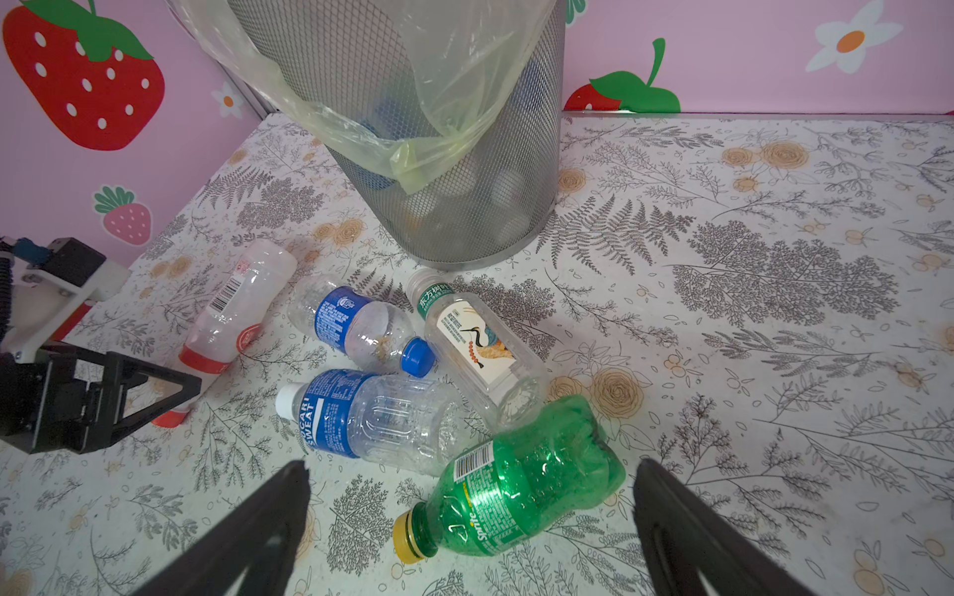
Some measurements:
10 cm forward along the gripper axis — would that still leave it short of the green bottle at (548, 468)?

nope

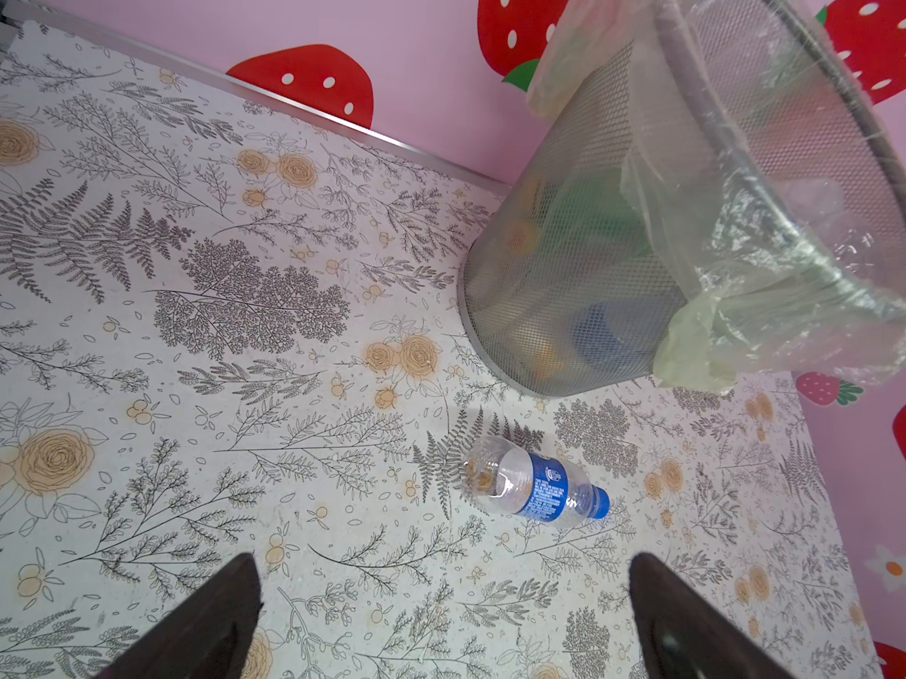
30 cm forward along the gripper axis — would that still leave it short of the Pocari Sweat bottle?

nope

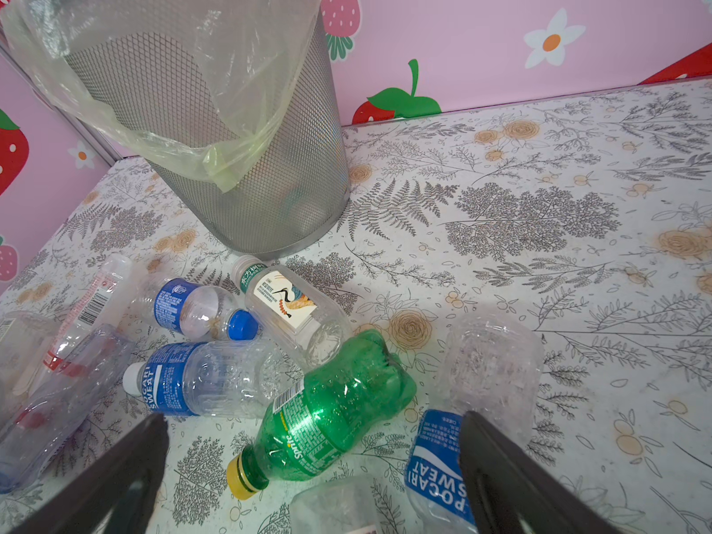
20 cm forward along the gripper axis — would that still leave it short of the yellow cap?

nope

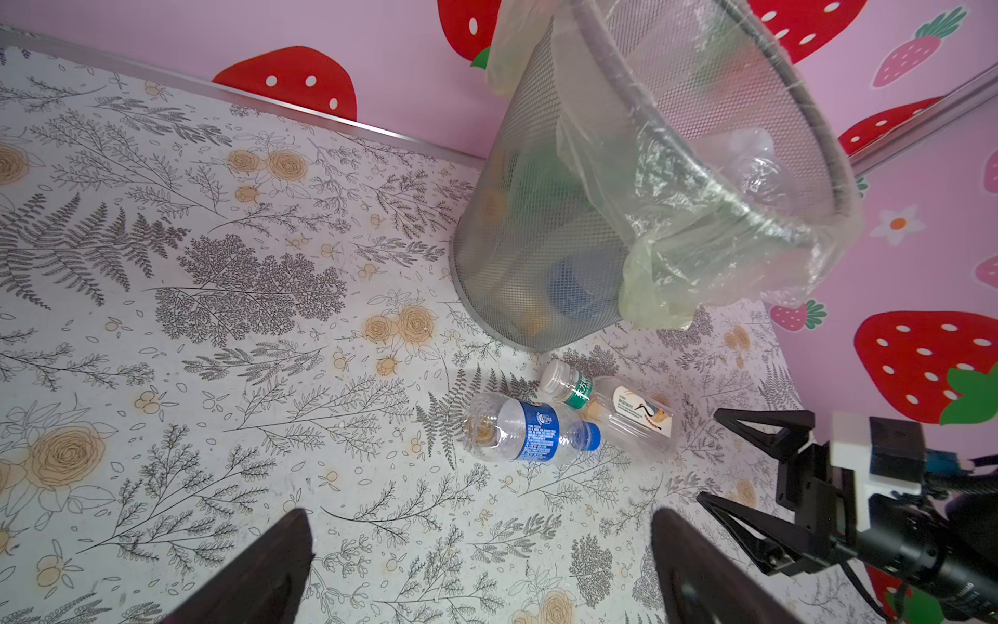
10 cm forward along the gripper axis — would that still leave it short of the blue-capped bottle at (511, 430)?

yep

